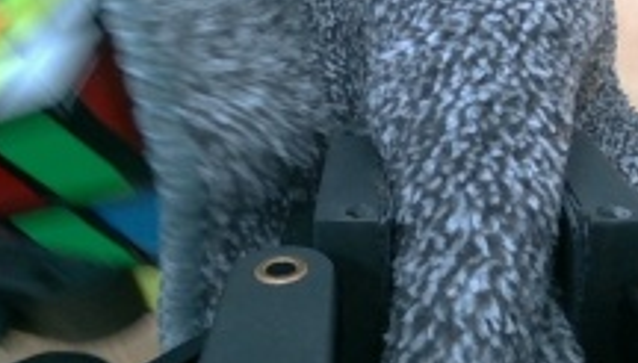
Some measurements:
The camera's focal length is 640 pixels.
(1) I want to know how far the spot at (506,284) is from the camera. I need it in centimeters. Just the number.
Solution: 7.2
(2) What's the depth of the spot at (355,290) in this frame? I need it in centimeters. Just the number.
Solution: 7.6
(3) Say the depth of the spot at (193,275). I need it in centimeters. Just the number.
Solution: 9.7
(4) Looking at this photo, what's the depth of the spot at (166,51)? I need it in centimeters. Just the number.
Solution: 9.0
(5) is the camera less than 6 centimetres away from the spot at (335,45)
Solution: no
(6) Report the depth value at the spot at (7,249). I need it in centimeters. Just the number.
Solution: 11.3
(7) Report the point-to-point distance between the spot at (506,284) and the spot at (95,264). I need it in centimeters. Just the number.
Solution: 7.0
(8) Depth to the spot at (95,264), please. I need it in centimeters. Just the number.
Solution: 11.3
